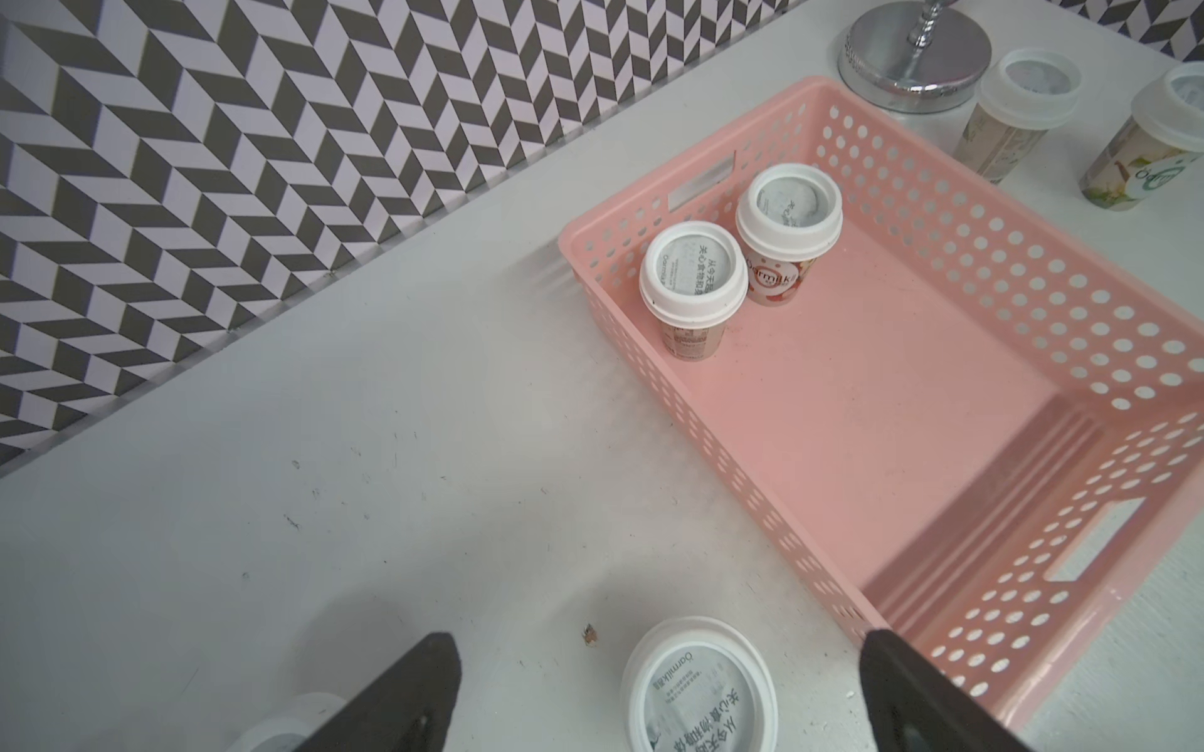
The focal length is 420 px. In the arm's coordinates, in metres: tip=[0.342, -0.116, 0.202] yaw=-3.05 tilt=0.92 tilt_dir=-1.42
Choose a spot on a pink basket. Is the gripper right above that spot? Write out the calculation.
Pink basket: at (942, 421)
Going straight down, the gripper lands at: (654, 627)
Gap right in the picture ≈ 0.209 m
Gap up in the picture ≈ 0.124 m
Picture right, in the arm's axes = (cos(yaw), sin(yaw)) = (cos(-3.05), sin(-3.05)) = (-0.996, -0.091)
Picture up, in the arm's axes = (-sin(yaw), cos(yaw)) = (0.091, -0.996)
Move = gap right × picture right + gap up × picture up = 0.209 × (-0.996, -0.091) + 0.124 × (0.091, -0.996) = (-0.197, -0.143) m
New position = tip + move = (0.342, -0.116) + (-0.197, -0.143) = (0.145, -0.259) m
Length of the move = √((-0.197)² + (-0.143)²) = 0.243 m
Lined up (within 0.02 m)? 0.243 ≥ 0.02, so no
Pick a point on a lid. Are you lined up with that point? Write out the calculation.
Lid: at (696, 270)
Going straight down, the gripper lands at: (654, 627)
Gap right in the picture ≈ 0.033 m
Gap up in the picture ≈ 0.200 m
Picture right, in the arm's axes = (cos(yaw), sin(yaw)) = (cos(-3.05), sin(-3.05)) = (-0.996, -0.091)
Picture up, in the arm's axes = (-sin(yaw), cos(yaw)) = (0.091, -0.996)
Move = gap right × picture right + gap up × picture up = 0.033 × (-0.996, -0.091) + 0.200 × (0.091, -0.996) = (-0.015, -0.202) m
New position = tip + move = (0.342, -0.116) + (-0.015, -0.202) = (0.327, -0.318) m
Length of the move = √((-0.015)² + (-0.202)²) = 0.203 m
Lined up (within 0.02 m)? 0.203 ≥ 0.02, so no
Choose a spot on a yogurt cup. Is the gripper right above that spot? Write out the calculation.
Yogurt cup: at (787, 212)
Going straight down, the gripper lands at: (654, 627)
Gap right in the picture ≈ 0.102 m
Gap up in the picture ≈ 0.251 m
Picture right, in the arm's axes = (cos(yaw), sin(yaw)) = (cos(-3.05), sin(-3.05)) = (-0.996, -0.091)
Picture up, in the arm's axes = (-sin(yaw), cos(yaw)) = (0.091, -0.996)
Move = gap right × picture right + gap up × picture up = 0.102 × (-0.996, -0.091) + 0.251 × (0.091, -0.996) = (-0.079, -0.259) m
New position = tip + move = (0.342, -0.116) + (-0.079, -0.259) = (0.263, -0.375) m
Length of the move = √((-0.079)² + (-0.259)²) = 0.271 m
Lined up (within 0.02 m)? 0.271 ≥ 0.02, so no
